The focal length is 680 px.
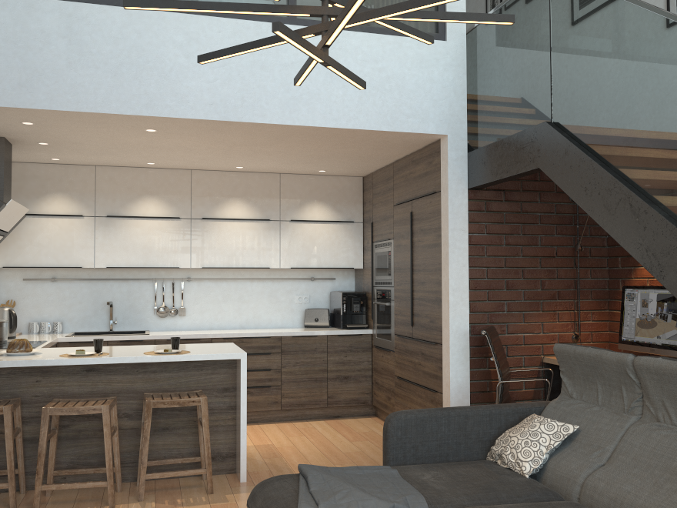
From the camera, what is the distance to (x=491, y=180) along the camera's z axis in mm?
4679

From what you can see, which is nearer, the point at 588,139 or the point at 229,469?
the point at 588,139

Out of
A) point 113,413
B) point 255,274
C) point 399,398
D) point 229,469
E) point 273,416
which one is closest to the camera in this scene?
point 113,413

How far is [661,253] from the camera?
10.2 feet

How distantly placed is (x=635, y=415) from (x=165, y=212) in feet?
15.3

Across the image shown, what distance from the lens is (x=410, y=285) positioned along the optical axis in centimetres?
568

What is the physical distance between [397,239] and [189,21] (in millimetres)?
2545

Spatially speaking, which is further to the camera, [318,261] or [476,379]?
[318,261]

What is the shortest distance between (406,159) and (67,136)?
269 cm

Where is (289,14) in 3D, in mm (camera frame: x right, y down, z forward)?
(-149, -731, 2083)

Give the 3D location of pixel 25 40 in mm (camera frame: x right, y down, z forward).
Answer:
(-1942, -1327, 4279)

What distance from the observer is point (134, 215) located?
252 inches

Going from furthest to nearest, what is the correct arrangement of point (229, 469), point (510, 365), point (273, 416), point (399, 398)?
point (273, 416) → point (399, 398) → point (510, 365) → point (229, 469)

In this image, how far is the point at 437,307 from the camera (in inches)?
204

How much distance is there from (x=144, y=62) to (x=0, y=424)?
8.13 feet

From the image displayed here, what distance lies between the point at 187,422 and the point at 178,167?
270 centimetres

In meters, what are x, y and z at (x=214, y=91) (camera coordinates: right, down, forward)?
(-0.83, -1.09, 4.57)

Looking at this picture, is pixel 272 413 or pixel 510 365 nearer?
pixel 510 365

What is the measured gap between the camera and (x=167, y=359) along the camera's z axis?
4427 mm

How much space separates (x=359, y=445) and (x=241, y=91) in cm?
291

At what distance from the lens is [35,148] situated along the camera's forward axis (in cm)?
556

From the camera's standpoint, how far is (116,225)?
6363 mm

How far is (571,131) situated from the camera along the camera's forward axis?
12.6 ft
